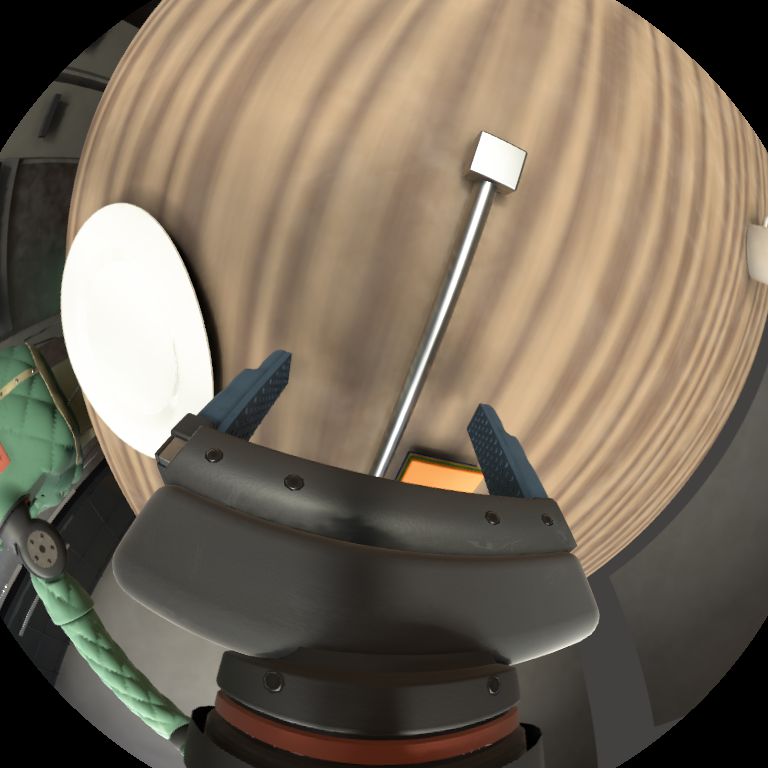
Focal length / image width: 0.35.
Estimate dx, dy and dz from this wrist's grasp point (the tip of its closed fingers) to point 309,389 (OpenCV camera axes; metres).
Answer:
(-0.054, -0.001, 0.038)

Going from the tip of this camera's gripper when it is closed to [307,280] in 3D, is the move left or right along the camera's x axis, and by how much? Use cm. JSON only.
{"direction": "left", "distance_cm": 4.8}

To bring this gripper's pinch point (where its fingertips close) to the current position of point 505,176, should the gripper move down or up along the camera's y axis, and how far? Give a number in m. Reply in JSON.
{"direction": "up", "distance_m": 0.118}

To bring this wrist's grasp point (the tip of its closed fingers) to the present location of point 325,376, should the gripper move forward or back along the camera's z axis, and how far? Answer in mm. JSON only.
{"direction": "forward", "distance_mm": 33}

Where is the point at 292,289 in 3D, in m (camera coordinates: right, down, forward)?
(-0.058, -0.060, 0.158)

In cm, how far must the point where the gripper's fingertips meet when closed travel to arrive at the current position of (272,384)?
6.2

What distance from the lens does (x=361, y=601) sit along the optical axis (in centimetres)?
3.6

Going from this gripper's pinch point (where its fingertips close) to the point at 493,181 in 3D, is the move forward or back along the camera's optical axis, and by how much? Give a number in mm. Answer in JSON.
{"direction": "back", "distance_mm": 43}

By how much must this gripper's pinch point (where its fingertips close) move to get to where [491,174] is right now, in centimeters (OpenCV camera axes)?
(5.7, -11.7, -4.6)

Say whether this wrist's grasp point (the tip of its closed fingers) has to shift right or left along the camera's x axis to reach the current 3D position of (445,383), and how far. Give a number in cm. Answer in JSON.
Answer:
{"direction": "right", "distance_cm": 4.2}

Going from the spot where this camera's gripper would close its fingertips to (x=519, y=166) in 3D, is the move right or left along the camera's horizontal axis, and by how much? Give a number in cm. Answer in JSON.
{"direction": "right", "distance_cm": 7.4}

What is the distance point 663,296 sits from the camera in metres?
0.14

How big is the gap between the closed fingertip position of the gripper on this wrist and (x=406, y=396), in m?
0.03

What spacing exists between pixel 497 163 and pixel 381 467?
21.9 cm

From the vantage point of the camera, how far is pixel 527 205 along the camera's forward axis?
12.7 cm

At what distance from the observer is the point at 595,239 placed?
0.425 feet

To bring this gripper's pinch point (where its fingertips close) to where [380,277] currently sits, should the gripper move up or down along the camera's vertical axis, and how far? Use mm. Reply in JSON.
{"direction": "up", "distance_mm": 69}

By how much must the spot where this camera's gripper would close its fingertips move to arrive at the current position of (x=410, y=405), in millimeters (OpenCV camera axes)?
(17, 9, 26)
